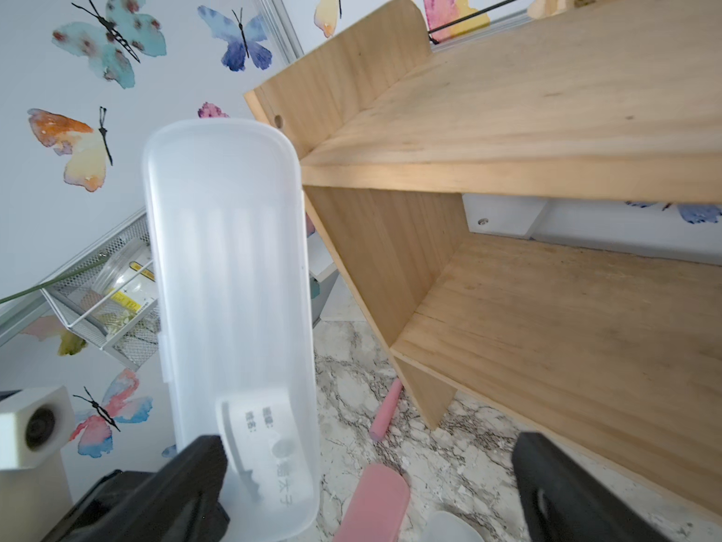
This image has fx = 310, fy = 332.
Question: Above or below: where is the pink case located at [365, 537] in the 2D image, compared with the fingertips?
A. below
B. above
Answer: A

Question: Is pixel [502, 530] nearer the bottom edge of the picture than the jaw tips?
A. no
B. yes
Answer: B

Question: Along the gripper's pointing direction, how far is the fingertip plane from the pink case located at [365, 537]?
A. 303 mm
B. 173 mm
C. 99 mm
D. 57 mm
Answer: B

